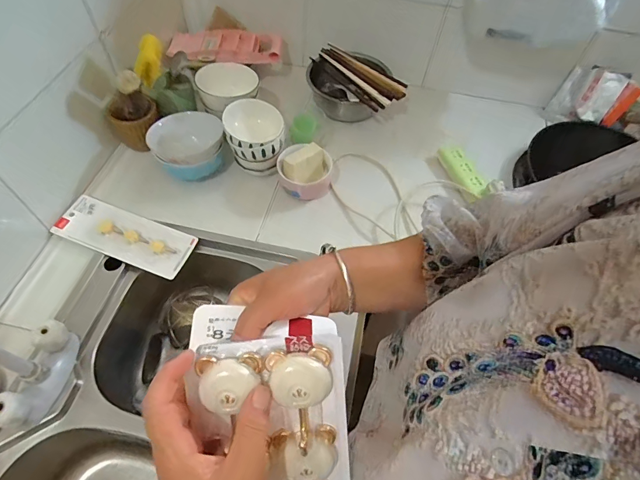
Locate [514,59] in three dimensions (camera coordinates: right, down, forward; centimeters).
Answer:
(45.9, -42.7, 91.5)

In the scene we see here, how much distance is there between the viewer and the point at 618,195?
215 millimetres

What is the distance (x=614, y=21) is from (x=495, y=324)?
2.959 ft

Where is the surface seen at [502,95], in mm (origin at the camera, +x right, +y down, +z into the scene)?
(494, -393, 1051)

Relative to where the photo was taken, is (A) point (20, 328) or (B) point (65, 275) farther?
(B) point (65, 275)

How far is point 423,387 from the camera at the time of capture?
0.266 meters

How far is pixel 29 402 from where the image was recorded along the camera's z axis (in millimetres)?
524

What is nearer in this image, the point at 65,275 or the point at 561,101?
the point at 65,275

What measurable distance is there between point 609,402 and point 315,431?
0.661 feet

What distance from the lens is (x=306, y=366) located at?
0.278 meters

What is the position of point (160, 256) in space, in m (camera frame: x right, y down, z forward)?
(-0.291, 0.029, 0.697)

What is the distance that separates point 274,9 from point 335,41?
17.6 centimetres

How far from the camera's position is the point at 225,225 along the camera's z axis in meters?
0.757

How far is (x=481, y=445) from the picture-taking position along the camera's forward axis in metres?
0.208

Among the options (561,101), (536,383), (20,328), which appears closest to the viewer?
(536,383)

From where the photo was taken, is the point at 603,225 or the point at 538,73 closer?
the point at 603,225

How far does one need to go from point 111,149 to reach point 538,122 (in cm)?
103.3

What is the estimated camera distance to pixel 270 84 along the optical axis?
3.354 ft

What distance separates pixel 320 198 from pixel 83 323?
0.476 m

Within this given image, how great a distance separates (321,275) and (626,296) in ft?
0.678

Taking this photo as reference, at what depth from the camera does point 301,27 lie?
3.350 feet

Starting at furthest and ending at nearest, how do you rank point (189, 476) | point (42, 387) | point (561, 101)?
point (561, 101) → point (42, 387) → point (189, 476)

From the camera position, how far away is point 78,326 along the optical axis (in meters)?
0.622
